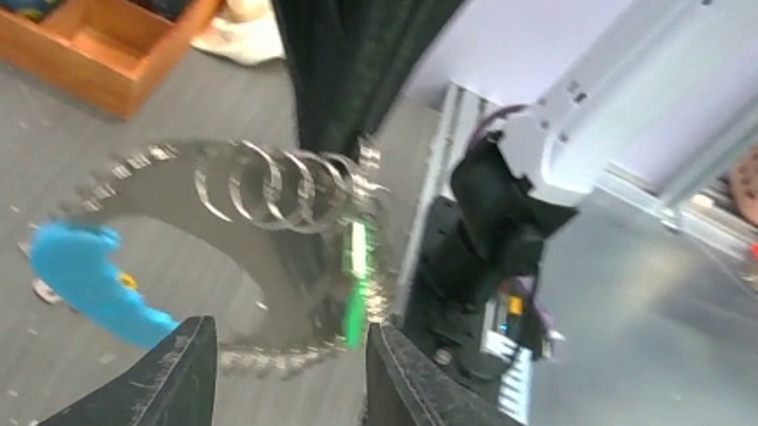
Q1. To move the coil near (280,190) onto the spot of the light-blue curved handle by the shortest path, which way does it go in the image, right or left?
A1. Left.

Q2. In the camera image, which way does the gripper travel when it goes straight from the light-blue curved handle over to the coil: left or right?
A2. Right.

